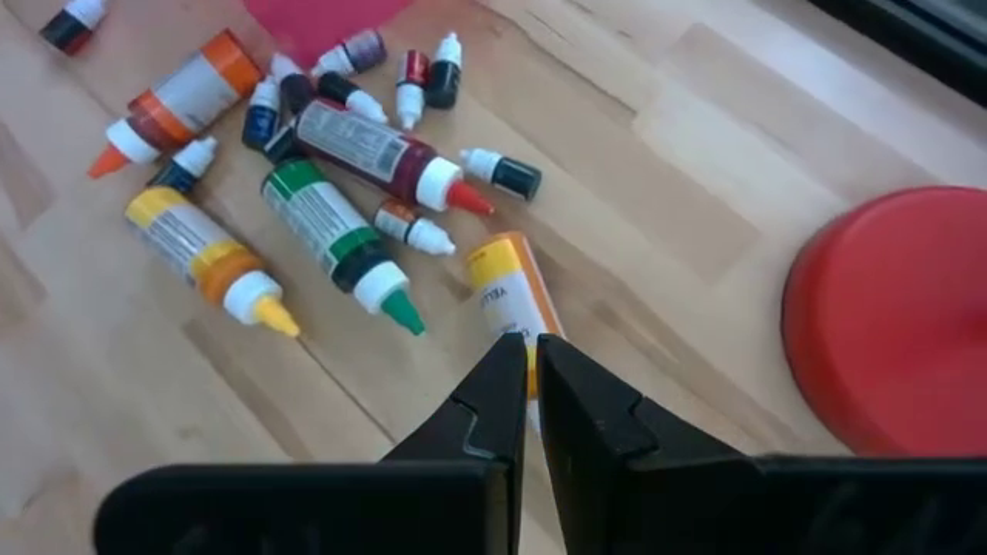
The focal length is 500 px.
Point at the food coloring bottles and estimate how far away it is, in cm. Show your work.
Location: (324, 218)
Edge pixels: (280, 163), (420, 335)
Size in the image = sqrt((420 - 280)^2 + (335 - 163)^2) = 222 px
True size ≈ 12.3 cm
Distance = focal length * true size / size in the image = 500 * 12.3 / 222 = 27.7 cm
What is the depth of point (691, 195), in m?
0.286
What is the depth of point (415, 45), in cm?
32.6
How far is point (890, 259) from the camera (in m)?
0.243
